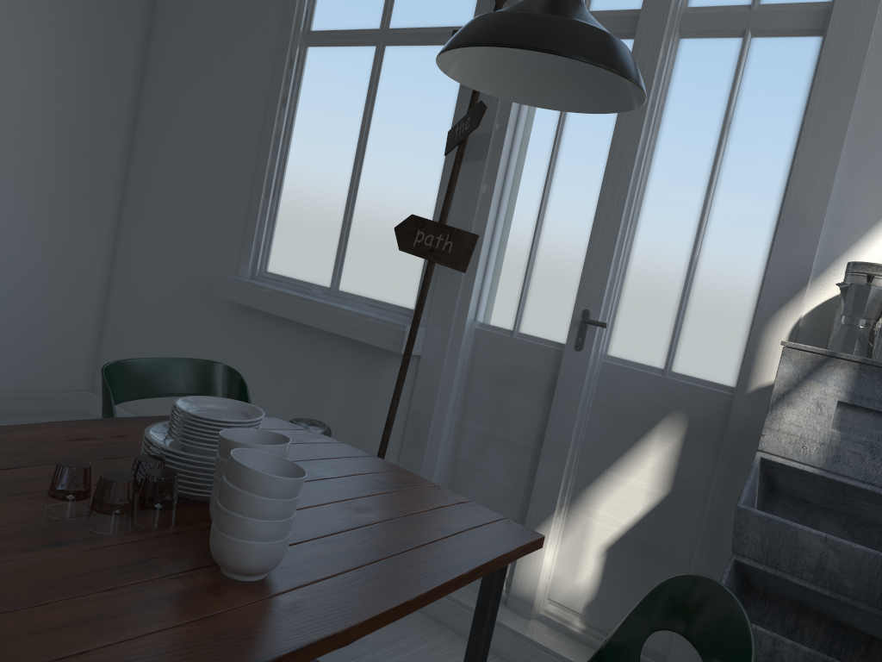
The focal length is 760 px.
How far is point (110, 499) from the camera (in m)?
1.458
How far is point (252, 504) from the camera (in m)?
1.380
